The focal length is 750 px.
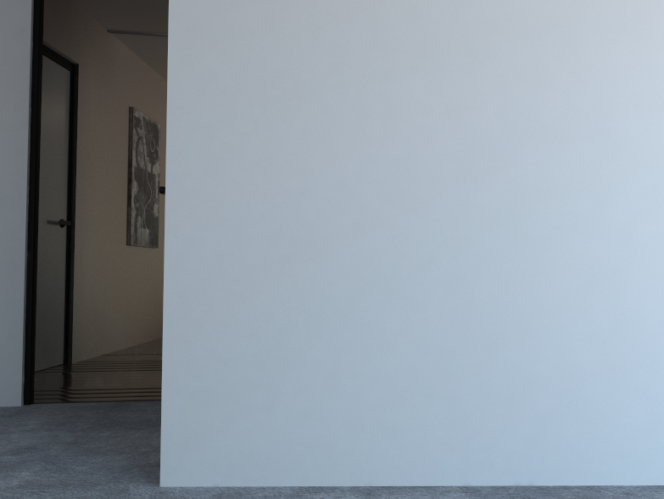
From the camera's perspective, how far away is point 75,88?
5.44 meters

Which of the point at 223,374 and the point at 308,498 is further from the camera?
the point at 223,374

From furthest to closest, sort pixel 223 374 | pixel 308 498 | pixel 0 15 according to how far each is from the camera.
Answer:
1. pixel 0 15
2. pixel 223 374
3. pixel 308 498

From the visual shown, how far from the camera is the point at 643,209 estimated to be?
223 cm

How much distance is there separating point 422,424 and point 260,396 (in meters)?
0.50

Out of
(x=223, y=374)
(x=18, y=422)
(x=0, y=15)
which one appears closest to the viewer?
(x=223, y=374)

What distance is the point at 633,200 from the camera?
223cm

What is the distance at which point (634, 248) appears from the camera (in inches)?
87.6

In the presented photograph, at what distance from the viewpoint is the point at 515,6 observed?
227 centimetres

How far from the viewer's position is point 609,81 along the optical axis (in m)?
2.24

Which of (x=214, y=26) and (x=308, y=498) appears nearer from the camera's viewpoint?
(x=308, y=498)

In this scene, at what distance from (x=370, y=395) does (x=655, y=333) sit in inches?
35.3

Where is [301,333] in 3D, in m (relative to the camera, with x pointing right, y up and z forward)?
(-0.09, -0.26, 2.29)

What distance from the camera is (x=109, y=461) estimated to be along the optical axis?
263cm

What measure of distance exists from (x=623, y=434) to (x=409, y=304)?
0.77 metres

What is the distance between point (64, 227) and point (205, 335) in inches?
133

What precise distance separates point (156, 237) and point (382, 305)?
5.17 m

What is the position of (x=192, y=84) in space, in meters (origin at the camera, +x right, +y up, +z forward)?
(-0.42, 0.51, 2.34)

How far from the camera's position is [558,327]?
7.33 ft

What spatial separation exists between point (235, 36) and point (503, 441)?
1485 mm

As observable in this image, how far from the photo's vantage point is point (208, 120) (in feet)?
7.64

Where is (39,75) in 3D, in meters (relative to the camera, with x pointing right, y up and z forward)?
(-1.42, 0.85, 3.81)

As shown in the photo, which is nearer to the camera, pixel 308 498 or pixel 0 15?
pixel 308 498
